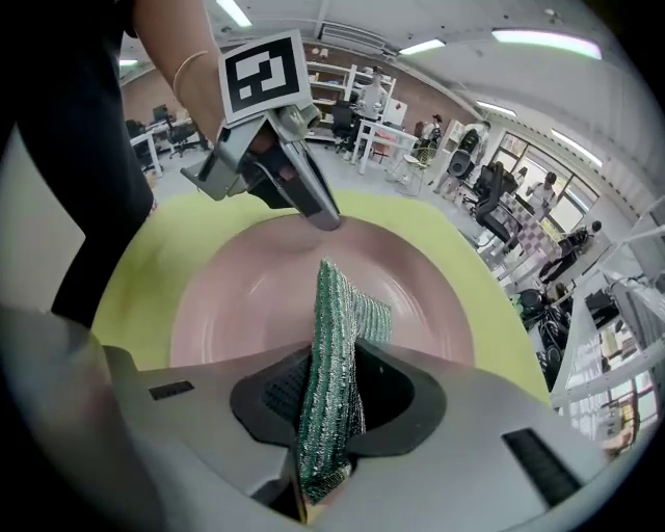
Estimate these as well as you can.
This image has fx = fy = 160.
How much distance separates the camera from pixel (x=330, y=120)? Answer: 286.4 centimetres
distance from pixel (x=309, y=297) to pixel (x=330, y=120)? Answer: 435.1 centimetres
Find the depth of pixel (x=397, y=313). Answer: 16.4 centimetres
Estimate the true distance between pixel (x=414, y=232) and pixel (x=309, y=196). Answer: 21.4 centimetres
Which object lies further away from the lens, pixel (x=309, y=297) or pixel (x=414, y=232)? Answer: pixel (x=414, y=232)
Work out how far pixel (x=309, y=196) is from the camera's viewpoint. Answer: 14.1 centimetres
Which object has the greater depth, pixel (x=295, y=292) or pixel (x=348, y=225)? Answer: pixel (x=348, y=225)
